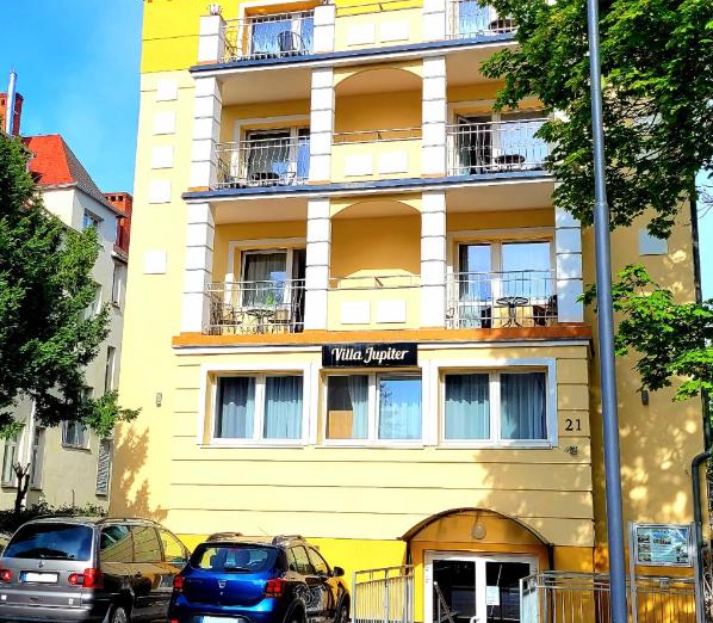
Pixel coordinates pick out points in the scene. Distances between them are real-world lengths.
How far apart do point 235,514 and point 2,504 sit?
587 inches

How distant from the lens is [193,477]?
20.1m

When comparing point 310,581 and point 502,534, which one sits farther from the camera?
point 502,534

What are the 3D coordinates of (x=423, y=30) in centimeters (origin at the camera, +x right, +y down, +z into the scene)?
(152, -636, 2108)

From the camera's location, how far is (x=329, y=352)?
19.5 meters

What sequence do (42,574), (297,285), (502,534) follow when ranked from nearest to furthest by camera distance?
1. (42,574)
2. (502,534)
3. (297,285)

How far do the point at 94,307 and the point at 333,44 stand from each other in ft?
62.2

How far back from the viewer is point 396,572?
58.4ft

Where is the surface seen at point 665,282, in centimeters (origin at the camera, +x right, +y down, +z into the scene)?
(639, -60, 1929)

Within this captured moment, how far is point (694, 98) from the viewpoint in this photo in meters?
11.7

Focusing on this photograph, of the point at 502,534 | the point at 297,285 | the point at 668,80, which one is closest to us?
the point at 668,80

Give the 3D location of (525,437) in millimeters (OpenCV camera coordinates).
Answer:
(3324, 2472, 18652)

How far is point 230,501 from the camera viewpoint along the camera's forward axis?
64.8 feet

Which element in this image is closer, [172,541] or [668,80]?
[668,80]

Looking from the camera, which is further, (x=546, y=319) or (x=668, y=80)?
(x=546, y=319)

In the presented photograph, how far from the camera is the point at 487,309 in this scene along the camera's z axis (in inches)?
798

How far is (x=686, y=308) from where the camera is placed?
40.2ft

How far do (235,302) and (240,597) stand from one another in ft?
34.2

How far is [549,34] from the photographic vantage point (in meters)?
14.5

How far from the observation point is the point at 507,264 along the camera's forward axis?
826 inches

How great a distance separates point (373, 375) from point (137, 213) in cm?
753

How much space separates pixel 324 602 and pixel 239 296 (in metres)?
9.40

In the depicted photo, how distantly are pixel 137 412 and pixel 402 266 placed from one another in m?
6.80
